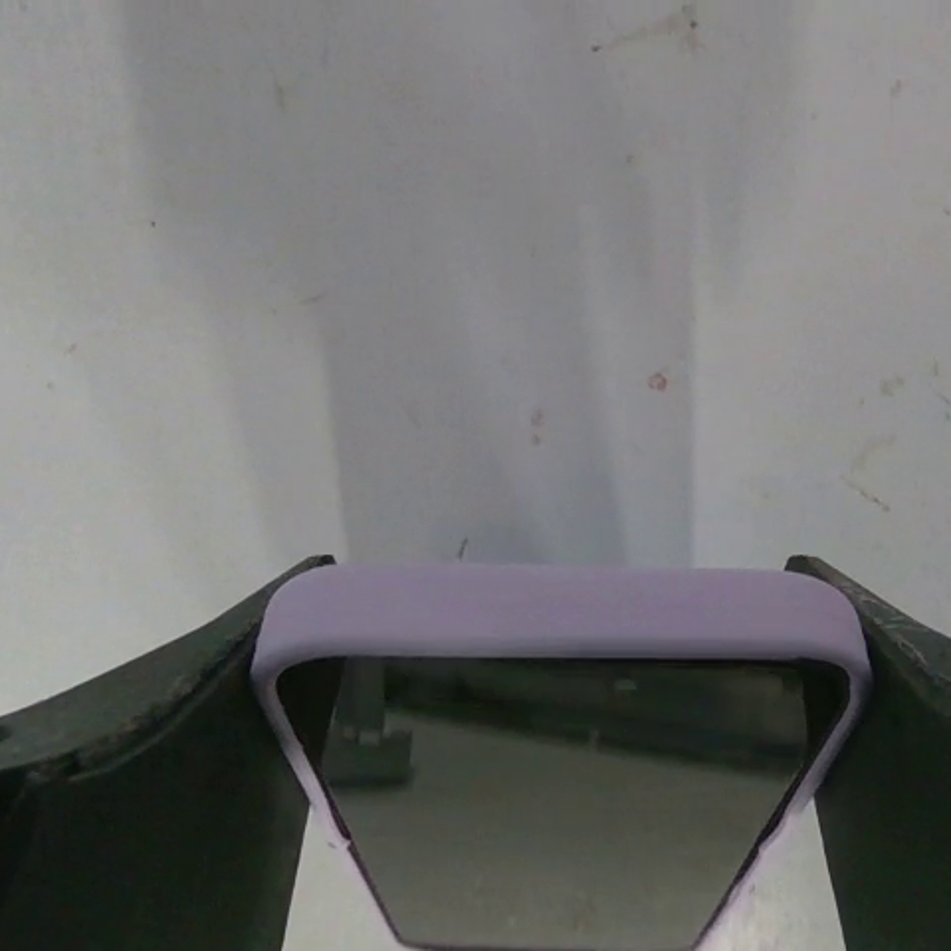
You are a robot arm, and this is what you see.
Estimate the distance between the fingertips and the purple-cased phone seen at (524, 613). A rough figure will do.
It's 5 cm.
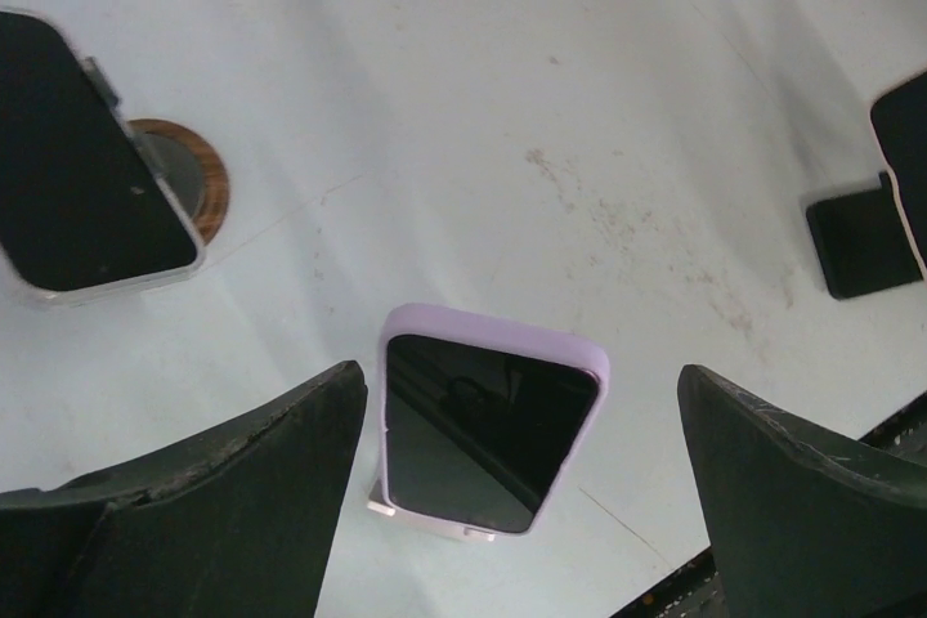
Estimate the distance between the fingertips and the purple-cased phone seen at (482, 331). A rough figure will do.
It's 2 cm.
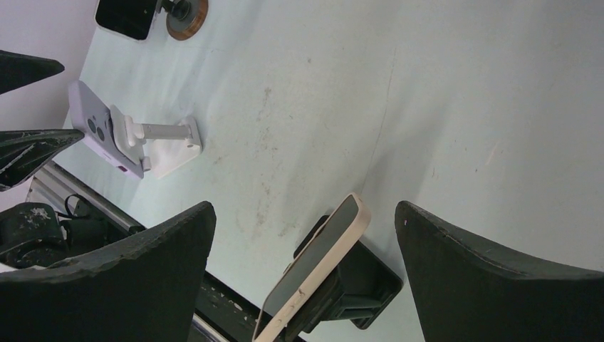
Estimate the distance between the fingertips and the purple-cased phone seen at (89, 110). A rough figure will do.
It's 31 cm.
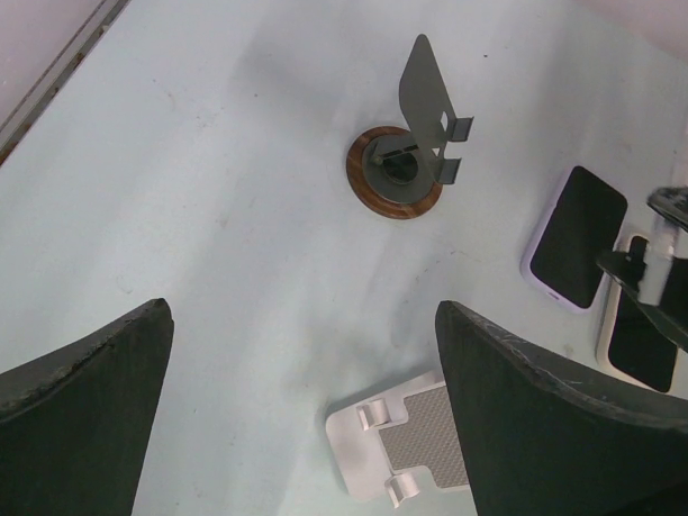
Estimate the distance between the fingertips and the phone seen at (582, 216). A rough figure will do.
It's 43 cm.
